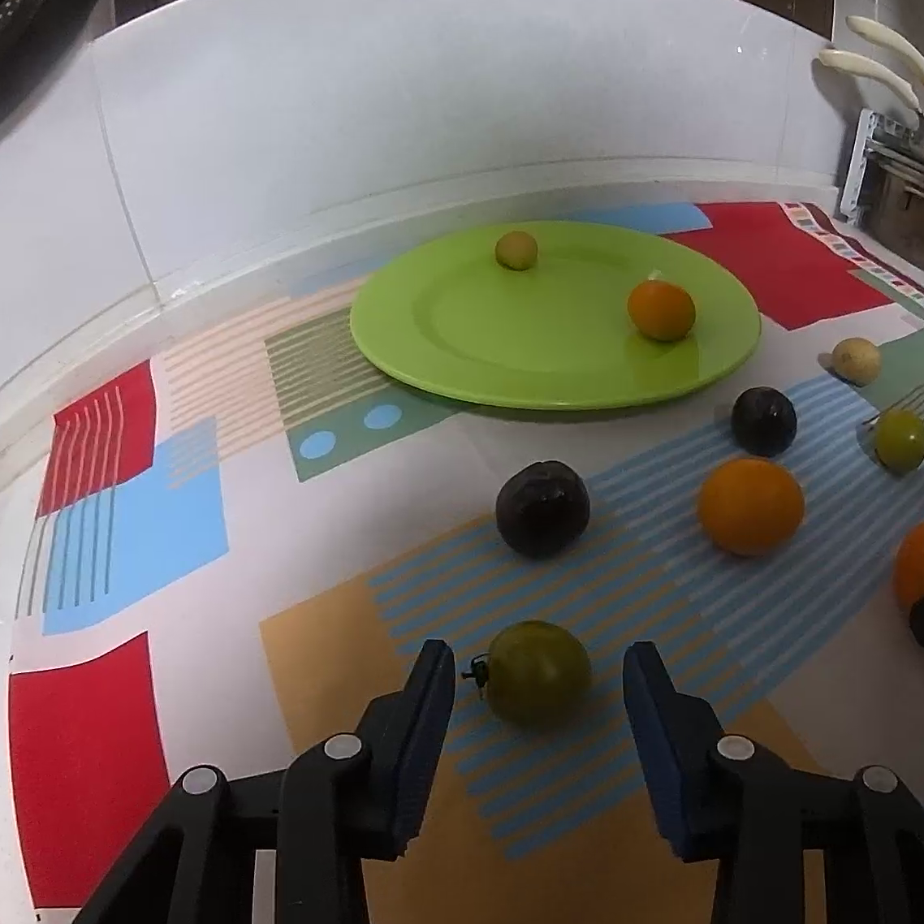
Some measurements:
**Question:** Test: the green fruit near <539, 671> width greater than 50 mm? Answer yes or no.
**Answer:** no

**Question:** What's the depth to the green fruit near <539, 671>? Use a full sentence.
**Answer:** Looking through the camera, the green fruit near <539, 671> is about 115 mm away.

